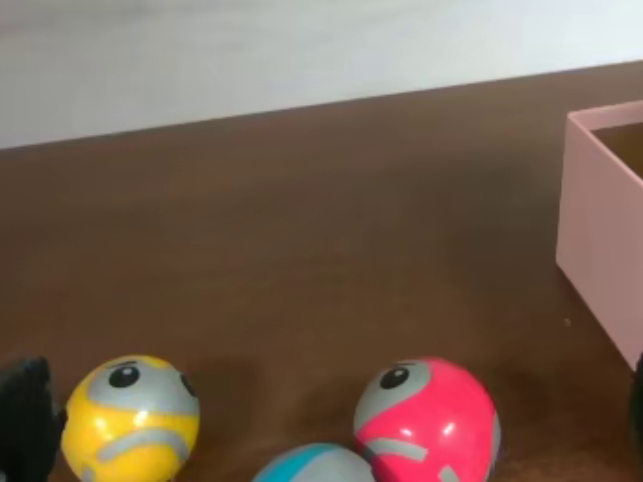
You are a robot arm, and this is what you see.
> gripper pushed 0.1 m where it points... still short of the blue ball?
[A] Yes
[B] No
B
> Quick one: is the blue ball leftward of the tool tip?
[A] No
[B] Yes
B
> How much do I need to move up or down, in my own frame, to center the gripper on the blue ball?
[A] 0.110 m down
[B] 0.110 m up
A
